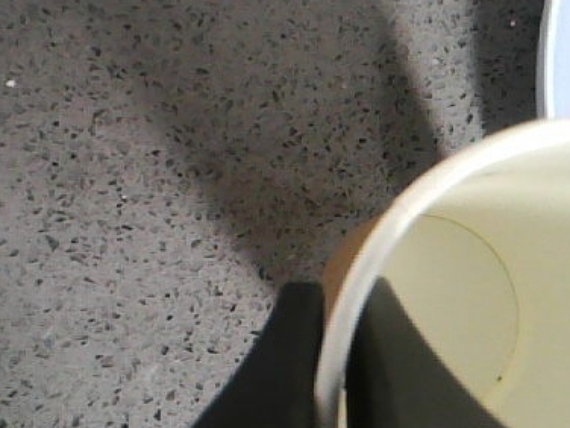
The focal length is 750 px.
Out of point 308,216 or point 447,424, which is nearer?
point 447,424

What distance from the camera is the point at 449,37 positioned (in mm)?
214

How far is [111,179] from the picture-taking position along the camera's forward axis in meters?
0.202

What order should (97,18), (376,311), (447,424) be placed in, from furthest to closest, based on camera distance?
(97,18)
(376,311)
(447,424)

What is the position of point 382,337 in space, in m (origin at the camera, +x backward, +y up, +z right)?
(-0.097, -0.016, 0.012)

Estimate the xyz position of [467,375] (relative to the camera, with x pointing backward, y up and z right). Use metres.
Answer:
(-0.206, -0.043, 0.049)

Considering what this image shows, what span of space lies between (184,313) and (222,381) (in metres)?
0.021

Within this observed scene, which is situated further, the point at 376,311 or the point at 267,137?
the point at 267,137

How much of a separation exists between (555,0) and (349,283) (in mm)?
127

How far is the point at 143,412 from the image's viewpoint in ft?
0.680

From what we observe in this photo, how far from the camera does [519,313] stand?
20.4 cm

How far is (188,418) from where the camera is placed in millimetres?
209

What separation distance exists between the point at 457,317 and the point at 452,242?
0.068 ft

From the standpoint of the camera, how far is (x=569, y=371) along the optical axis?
0.567ft

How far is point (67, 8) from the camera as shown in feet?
0.649

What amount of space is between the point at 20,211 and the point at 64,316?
2.9cm

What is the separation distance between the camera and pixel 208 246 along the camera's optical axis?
0.208m

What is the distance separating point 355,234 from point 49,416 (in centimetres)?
9.2

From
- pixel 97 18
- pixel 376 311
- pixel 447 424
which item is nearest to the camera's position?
pixel 447 424

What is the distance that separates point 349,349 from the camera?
0.101m

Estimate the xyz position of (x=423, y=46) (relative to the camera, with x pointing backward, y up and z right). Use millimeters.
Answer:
(-213, 49, 40)

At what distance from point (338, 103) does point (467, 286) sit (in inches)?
2.44

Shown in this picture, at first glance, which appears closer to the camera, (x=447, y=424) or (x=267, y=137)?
(x=447, y=424)
